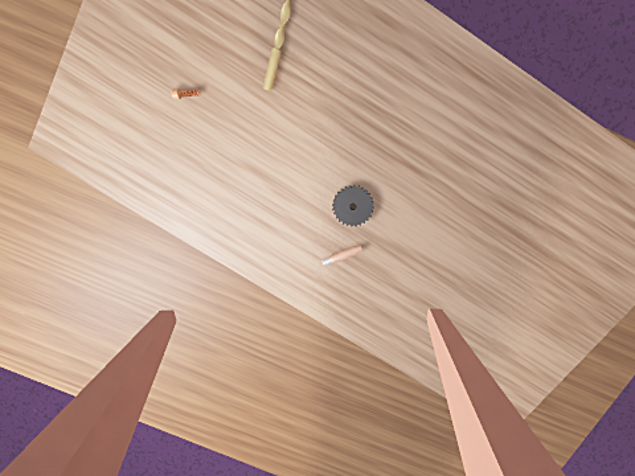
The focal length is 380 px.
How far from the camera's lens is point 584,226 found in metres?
0.365

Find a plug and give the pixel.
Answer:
[343,254]

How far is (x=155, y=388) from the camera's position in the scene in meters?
0.469

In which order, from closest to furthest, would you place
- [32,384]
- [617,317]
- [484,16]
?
1. [617,317]
2. [484,16]
3. [32,384]

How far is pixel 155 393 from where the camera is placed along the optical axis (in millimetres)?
471

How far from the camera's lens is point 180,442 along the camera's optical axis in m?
1.347

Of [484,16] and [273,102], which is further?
[484,16]

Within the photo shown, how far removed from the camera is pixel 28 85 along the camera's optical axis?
1.264 ft

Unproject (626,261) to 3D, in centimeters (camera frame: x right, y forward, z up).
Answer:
(31.4, 37.0, -2.3)

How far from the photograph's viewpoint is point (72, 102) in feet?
1.263

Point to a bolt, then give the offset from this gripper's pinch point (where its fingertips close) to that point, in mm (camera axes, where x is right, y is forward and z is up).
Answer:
(184, 93), offset (-120, 225, 166)

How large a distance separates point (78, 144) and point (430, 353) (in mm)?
436

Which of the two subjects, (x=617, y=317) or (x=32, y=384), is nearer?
(x=617, y=317)

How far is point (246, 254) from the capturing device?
1.344ft

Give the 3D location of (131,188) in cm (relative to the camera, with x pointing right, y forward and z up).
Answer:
(-19.4, 40.3, 5.2)

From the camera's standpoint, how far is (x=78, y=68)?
375 millimetres

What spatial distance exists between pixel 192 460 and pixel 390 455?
46.21 inches

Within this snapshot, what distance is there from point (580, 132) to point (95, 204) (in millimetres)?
491

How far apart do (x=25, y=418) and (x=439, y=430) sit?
1565 mm

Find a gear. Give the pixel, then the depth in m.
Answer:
(349, 198), 0.374 m
